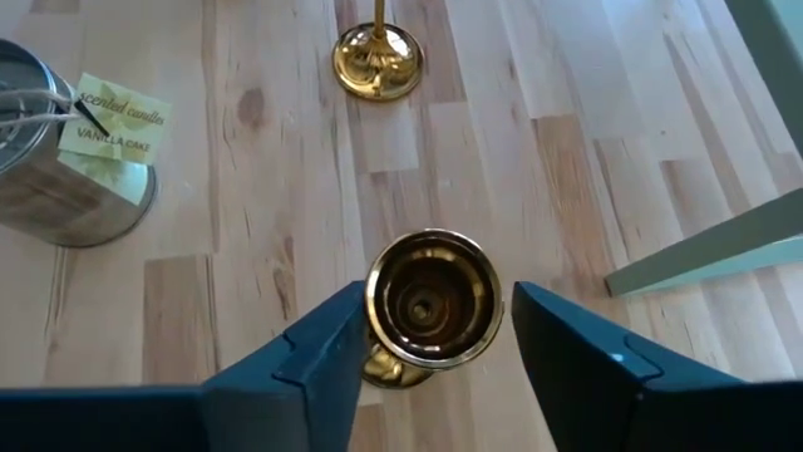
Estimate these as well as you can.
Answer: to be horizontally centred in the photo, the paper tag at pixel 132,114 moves right.
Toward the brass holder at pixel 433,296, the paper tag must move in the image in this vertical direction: down.
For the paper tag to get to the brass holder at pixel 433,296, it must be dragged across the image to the right.
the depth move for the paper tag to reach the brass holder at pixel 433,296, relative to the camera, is closer
